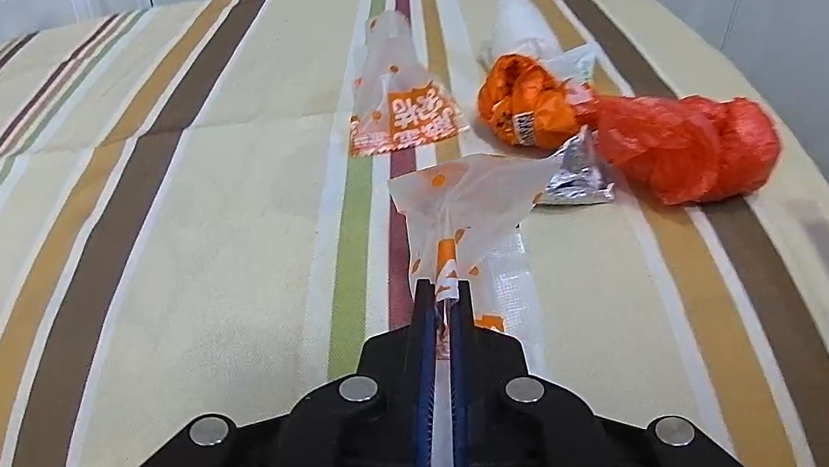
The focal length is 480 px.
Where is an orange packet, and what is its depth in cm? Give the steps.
Position in the image: (524, 100)
Opposite edges: (497, 139), (554, 76)
Span in the image = sqrt((554 - 497)^2 + (139 - 76)^2) = 85 px
True span ≈ 4.0 cm
Depth = focal length * true span / span in the image = 480 * 4.0 / 85 = 22.6 cm
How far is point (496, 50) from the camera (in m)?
0.268
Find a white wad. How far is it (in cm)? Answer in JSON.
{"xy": [521, 26], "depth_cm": 26.0}
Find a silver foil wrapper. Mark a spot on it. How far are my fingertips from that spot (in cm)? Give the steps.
Where the fingertips would meet: pixel (444, 304), depth ≈ 13.1 cm
Silver foil wrapper: pixel (575, 178), depth ≈ 19.6 cm
Forward = object depth - fingertip depth = 19.6 - 13.1 = 6.5 cm
Right of the fingertips ≈ 5.5 cm
Down from the fingertips ≈ -3.5 cm
Straight-line distance = sqrt(forward^2 + right^2 + down^2) = sqrt(6.5^2 + 5.5^2 + (-3.5)^2) = 9.2 cm
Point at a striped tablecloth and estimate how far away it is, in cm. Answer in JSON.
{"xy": [132, 220], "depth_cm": 19.1}
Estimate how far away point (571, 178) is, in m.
0.195
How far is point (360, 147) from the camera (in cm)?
22.5
